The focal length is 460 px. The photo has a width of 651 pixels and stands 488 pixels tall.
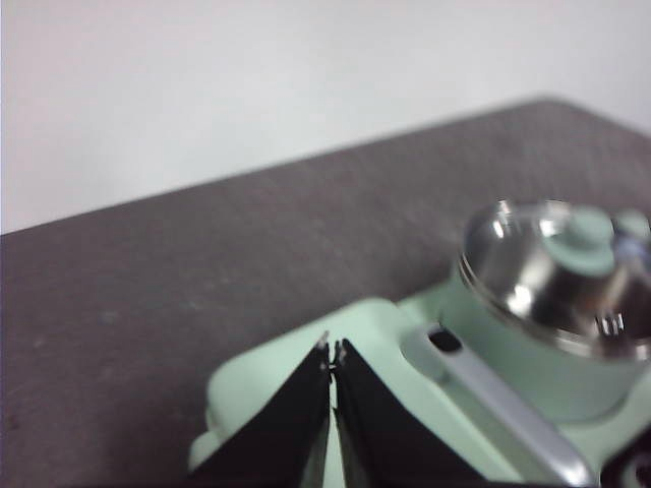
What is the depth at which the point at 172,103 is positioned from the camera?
58.5 centimetres

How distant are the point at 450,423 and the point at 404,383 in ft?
0.129

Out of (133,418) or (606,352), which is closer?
(606,352)

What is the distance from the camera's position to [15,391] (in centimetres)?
40.1

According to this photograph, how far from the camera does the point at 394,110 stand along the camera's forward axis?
793 millimetres

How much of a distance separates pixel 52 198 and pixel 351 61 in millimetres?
448

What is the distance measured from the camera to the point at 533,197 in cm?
67.6

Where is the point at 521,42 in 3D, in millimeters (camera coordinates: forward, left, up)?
(859, -348, 374)

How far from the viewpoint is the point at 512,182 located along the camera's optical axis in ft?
2.320

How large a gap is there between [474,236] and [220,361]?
0.841 ft

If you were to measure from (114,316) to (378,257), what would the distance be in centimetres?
29.6

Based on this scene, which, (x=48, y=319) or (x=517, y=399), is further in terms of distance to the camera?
(x=48, y=319)

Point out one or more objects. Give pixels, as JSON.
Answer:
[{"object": "lid", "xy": [549, 272]}]

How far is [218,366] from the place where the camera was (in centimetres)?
42.9

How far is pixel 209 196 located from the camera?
64.6 cm

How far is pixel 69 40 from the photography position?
1.614 ft

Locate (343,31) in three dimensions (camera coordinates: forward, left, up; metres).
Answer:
(0.656, -0.014, 0.302)

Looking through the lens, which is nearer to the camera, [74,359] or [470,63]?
[74,359]
